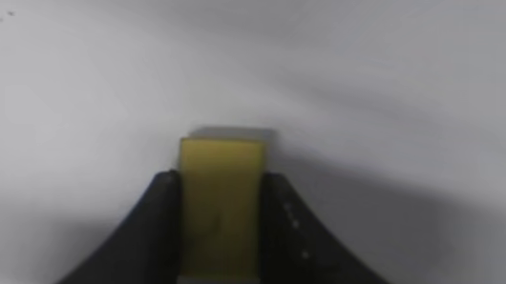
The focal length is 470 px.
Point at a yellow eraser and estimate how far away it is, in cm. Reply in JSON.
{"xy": [224, 200], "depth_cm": 11.6}
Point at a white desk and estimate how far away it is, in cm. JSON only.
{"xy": [94, 15], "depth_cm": 13.1}
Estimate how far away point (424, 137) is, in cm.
12.7
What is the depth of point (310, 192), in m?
0.128
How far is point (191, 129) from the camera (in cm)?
12.9
